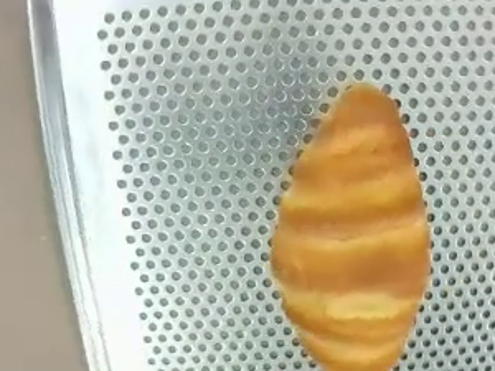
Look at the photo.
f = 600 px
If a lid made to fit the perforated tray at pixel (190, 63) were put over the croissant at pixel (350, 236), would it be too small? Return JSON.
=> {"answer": "no"}
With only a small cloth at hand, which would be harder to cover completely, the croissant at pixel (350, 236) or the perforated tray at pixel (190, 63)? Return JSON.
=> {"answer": "the perforated tray"}
